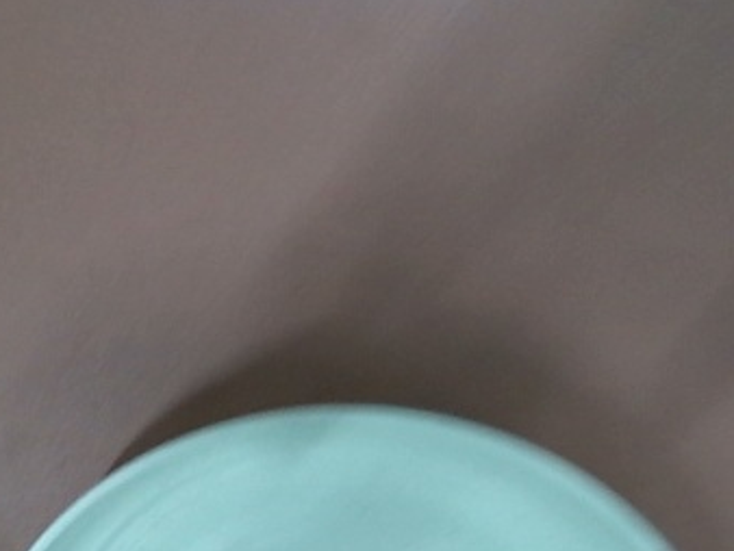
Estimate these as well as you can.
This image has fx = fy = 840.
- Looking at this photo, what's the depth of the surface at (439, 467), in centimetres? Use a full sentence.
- In camera coordinates, the surface at (439, 467) has a depth of 21.0 cm.
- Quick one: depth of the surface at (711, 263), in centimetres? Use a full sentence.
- From where the picture was taken, the surface at (711, 263) is about 21.2 cm away.
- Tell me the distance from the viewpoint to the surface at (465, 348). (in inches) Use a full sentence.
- The surface at (465, 348) is at a depth of 8.5 in.
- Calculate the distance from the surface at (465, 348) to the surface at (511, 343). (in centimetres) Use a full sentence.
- Taking depth into account, the surface at (465, 348) and the surface at (511, 343) are 1.2 cm apart.
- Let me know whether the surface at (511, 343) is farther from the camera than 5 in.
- yes
